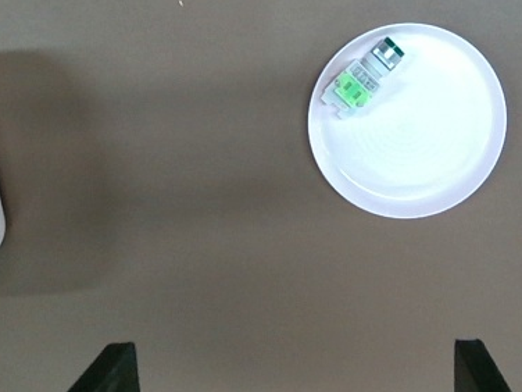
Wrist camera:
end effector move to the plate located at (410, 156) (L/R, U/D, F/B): Right by 8.9 cm, up by 1.7 cm, forward by 35.8 cm
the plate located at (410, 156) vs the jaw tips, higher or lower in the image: Higher
